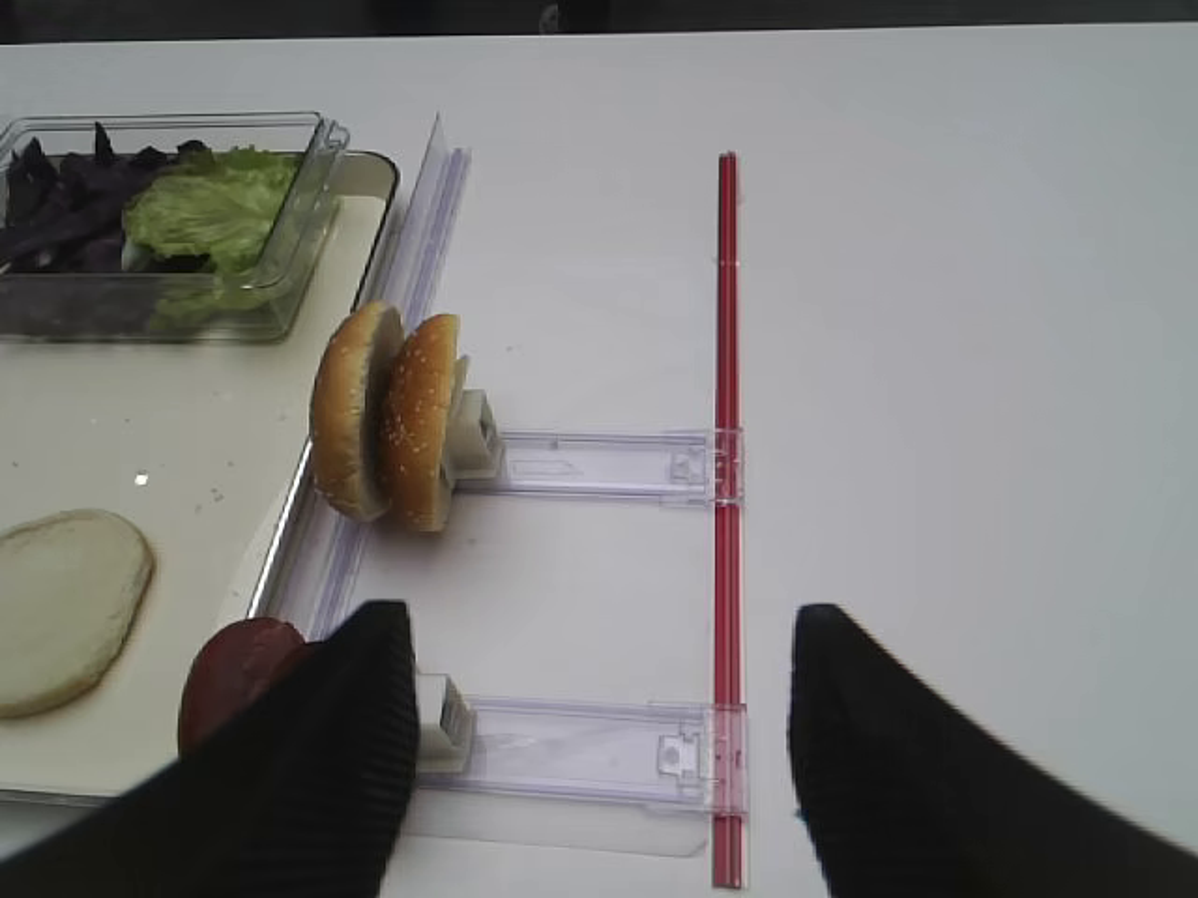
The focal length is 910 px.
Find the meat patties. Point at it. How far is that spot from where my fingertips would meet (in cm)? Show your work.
Where the fingertips would meet: at (600, 607), depth ≈ 12.2 cm
Meat patties: at (234, 680), depth ≈ 30.4 cm
Forward = object depth - fingertip depth = 30.4 - 12.2 = 18.2 cm
Right of the fingertips ≈ -12.2 cm
Down from the fingertips ≈ 6.1 cm
Distance = √(forward² + right² + down²) = √(18.2² + (-12.2)² + 6.1²) = 22.7 cm
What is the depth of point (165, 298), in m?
0.455
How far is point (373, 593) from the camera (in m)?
0.383
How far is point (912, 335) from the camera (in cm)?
45.1
